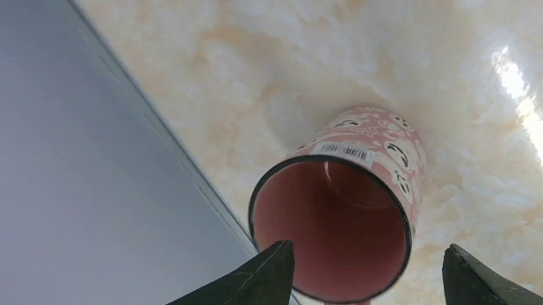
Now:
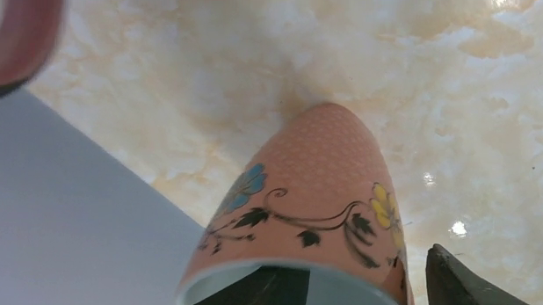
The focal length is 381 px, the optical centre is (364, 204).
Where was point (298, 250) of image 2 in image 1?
moved
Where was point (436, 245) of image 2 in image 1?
on the gripper
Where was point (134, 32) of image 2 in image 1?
hidden
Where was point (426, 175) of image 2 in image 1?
out of view
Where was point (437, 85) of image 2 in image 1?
out of view
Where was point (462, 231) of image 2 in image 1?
out of view
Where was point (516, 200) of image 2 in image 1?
out of view
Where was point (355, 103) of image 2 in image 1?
out of view
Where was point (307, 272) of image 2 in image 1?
on the gripper
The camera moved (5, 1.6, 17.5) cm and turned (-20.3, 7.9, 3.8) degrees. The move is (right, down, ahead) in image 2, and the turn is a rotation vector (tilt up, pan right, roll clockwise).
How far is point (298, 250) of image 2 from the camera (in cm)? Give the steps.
In image 1: it moved, so can't triangulate
Depth by eye ≈ 10.9 cm
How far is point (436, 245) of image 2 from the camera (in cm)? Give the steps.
In image 1: it moves with the camera, so can't triangulate
Depth by eye ≈ 15.1 cm
